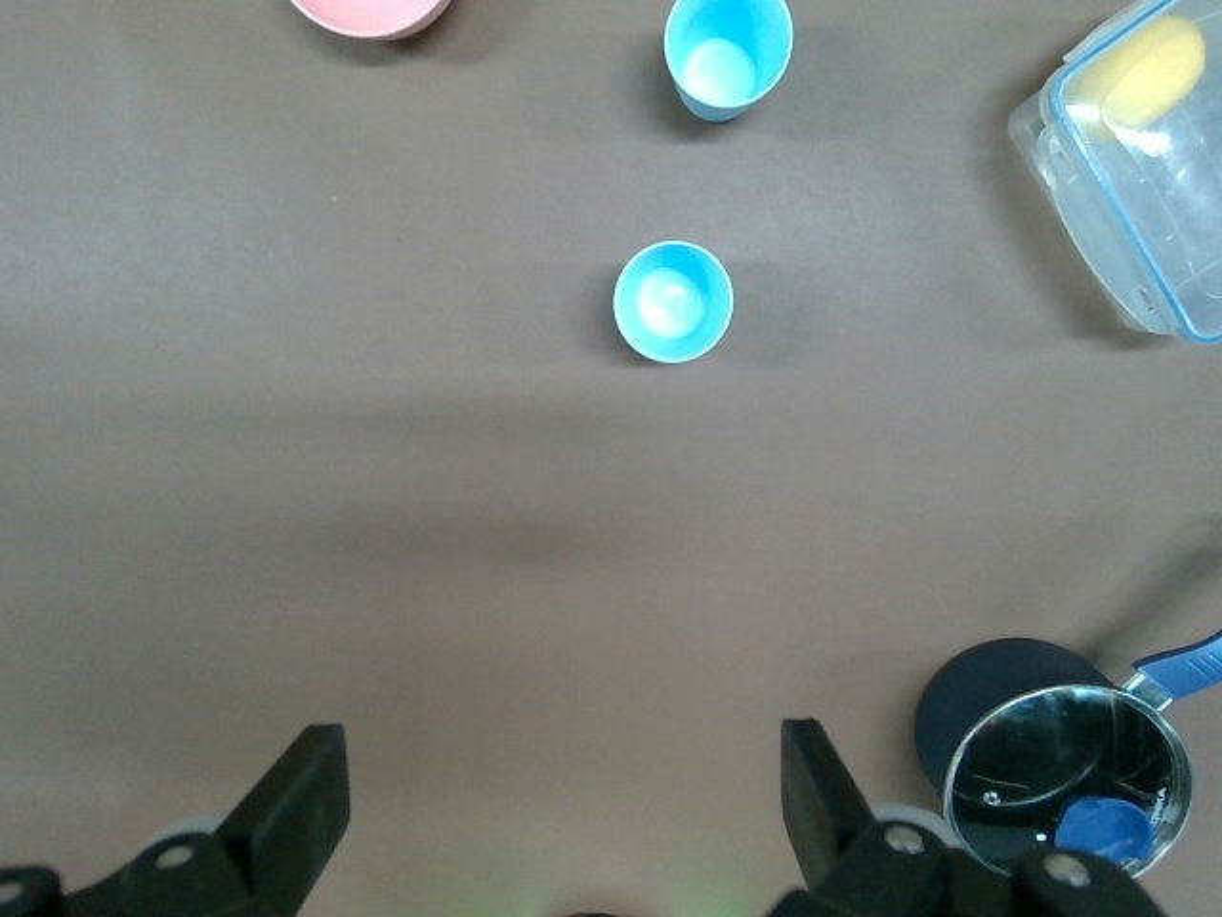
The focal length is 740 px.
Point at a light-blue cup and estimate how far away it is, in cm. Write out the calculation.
Location: (728, 46)
Opposite edges: (667, 61), (787, 61)
Apparent size = 787 - 667 = 120 px
True size ≈ 8.0 cm
Depth = focal length × true size / apparent size = 740 × 8.0 / 120 = 49.3 cm
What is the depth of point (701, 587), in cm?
60.1
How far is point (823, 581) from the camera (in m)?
0.594
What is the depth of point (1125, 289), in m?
0.506
